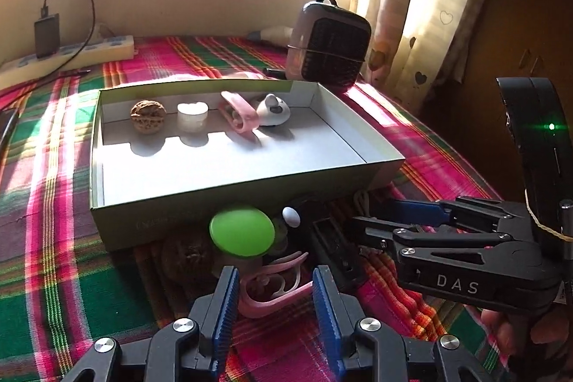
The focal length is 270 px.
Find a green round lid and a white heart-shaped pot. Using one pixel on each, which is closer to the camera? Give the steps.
Green round lid: pixel (241, 231), depth ~ 13.1 cm
White heart-shaped pot: pixel (192, 116), depth ~ 21.4 cm
Depths: 13.1 < 21.4
Closer to the camera: green round lid
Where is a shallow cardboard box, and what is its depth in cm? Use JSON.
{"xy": [232, 187], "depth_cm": 14.2}
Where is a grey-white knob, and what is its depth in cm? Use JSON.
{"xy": [273, 109], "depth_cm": 25.2}
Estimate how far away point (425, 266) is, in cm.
10.5
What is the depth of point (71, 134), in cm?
18.7
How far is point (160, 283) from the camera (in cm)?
13.1
